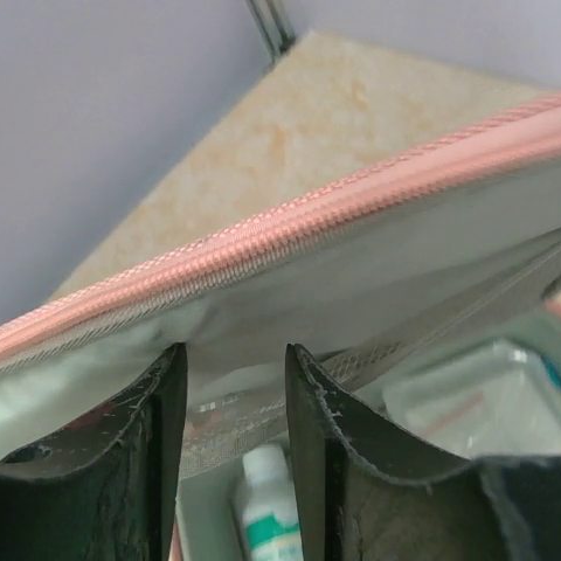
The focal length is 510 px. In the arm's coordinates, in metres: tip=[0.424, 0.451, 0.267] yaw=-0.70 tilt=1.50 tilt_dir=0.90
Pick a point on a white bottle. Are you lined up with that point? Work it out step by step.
White bottle: pixel (271, 526)
Spot straight below the gripper: (235, 353)
Error right in the image ≈ -0.061 m, after correcting for the viewing angle (in raw pixels, the point is right of the landing spot)
Error up in the image ≈ -0.010 m
Image right, in the arm's axes = (cos(yaw), sin(yaw)) = (cos(-0.70), sin(-0.70)) = (0.765, -0.644)
Image up, in the arm's axes = (-sin(yaw), cos(yaw)) = (0.644, 0.765)
Move = error right × image right + error up × image up = -0.061 × (0.765, -0.644) + (-0.010) × (0.644, 0.765) = (-0.053, 0.032) m
Target = tip + move = (0.424, 0.451) + (-0.053, 0.032) = (0.371, 0.483) m
Distance to move = √((-0.053)² + 0.032²) = 0.062 m
Lined up (within 0.02 m)? 0.062 ≥ 0.02, so no
